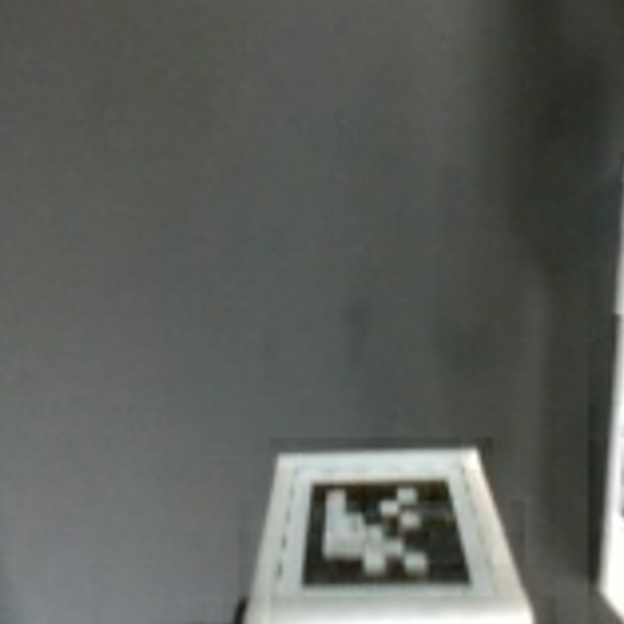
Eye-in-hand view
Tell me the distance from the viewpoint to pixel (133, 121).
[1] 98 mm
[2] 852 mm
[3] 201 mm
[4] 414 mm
3

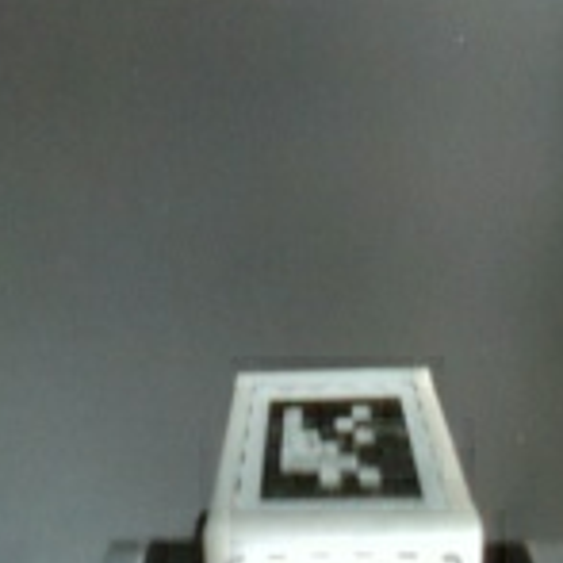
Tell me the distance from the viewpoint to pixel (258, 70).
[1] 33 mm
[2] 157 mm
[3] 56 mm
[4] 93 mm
2

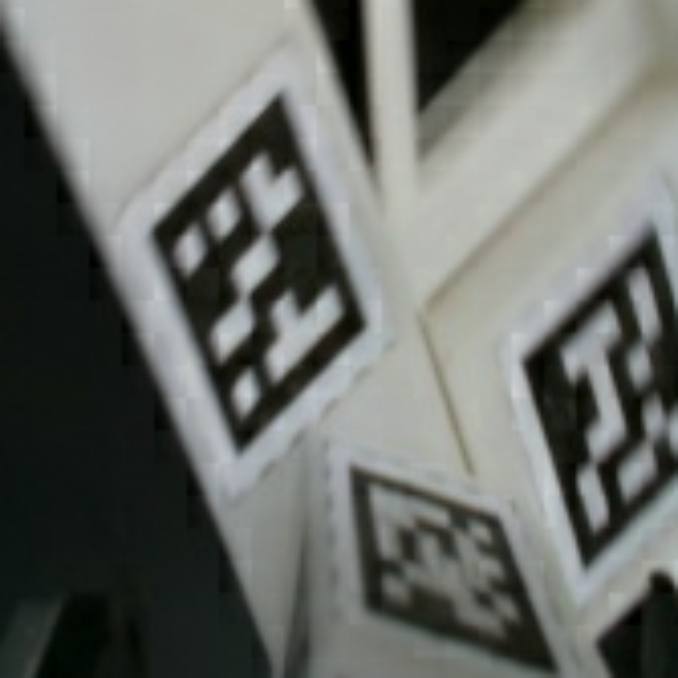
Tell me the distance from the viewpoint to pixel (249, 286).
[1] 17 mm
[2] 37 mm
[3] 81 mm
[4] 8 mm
3

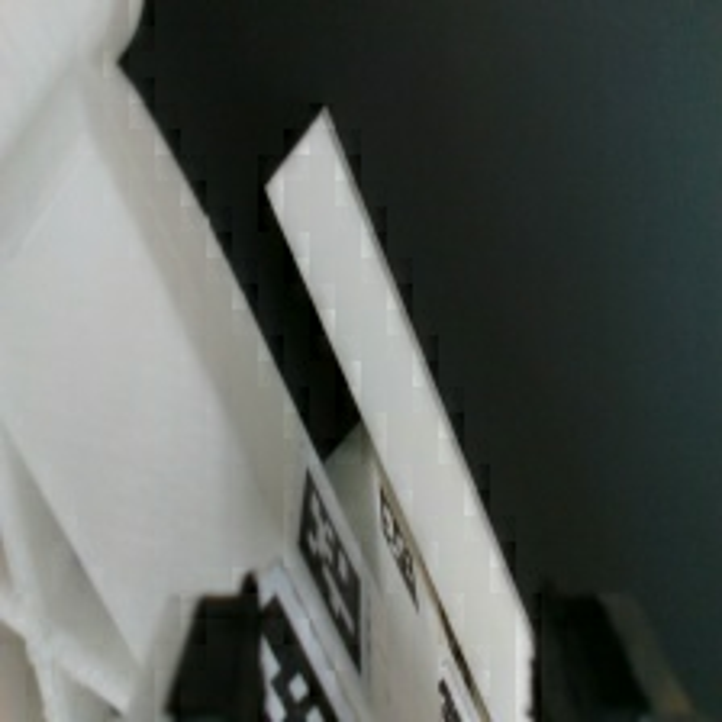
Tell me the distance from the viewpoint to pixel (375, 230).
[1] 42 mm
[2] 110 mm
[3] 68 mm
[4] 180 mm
4

